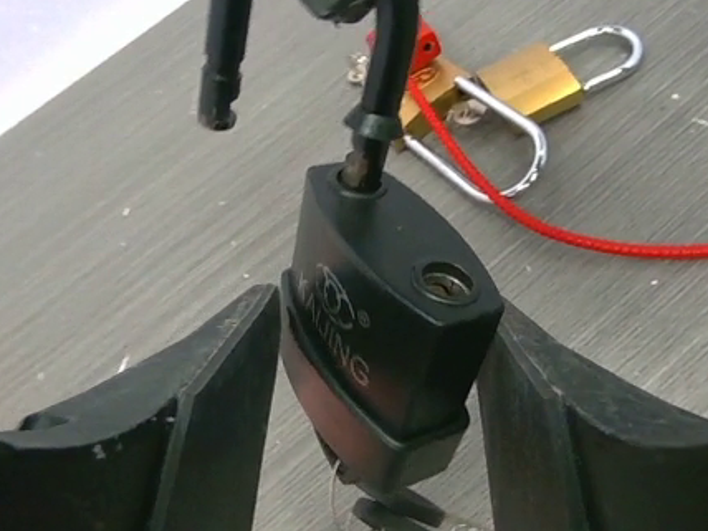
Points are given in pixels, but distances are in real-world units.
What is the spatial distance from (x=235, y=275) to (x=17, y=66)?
35.4 cm

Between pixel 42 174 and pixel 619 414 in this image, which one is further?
pixel 42 174

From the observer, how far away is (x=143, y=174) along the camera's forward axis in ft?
1.44

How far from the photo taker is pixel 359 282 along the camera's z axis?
0.12 m

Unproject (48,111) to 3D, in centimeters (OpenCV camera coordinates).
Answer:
(-25.8, -13.0, 55.2)

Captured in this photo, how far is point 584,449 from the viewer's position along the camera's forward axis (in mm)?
65

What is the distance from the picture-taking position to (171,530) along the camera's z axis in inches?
2.72

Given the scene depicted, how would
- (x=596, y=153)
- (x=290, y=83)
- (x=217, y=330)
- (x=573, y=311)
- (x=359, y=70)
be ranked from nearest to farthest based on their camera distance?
(x=217, y=330) → (x=573, y=311) → (x=596, y=153) → (x=359, y=70) → (x=290, y=83)

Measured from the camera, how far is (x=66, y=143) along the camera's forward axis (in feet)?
1.66

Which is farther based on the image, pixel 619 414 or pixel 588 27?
pixel 588 27

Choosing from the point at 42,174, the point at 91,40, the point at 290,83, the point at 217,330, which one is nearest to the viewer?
the point at 217,330

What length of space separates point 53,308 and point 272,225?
0.483 feet

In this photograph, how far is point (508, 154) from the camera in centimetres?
31.8

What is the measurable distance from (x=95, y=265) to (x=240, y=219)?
10.1 centimetres

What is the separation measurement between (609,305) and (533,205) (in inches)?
2.45

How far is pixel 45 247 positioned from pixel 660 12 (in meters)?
0.40

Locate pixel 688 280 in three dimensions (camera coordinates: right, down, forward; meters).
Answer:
(0.130, 0.006, 0.246)

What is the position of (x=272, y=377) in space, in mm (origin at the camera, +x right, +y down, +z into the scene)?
(-16, 22, 129)

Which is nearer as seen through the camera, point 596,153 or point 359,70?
point 596,153

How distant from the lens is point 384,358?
0.404 ft

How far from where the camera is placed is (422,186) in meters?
0.33

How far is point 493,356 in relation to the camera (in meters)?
0.11

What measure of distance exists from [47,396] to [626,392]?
338 mm
